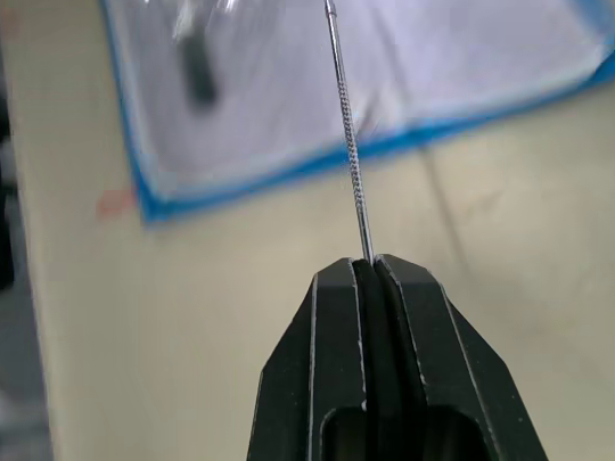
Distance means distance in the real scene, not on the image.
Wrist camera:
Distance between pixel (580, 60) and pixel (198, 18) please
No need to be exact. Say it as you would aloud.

fifteen centimetres

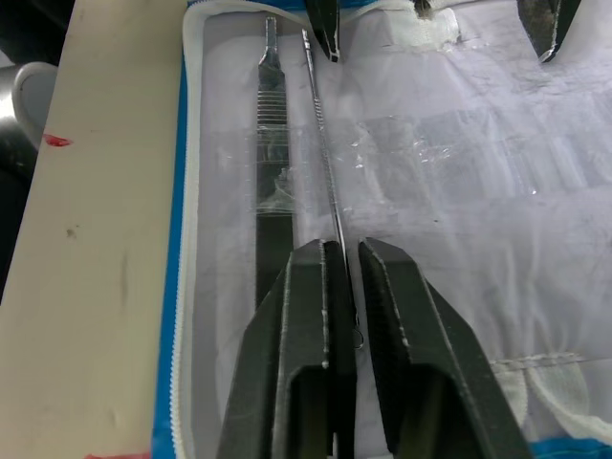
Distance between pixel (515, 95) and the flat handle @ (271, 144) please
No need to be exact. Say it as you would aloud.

eight centimetres

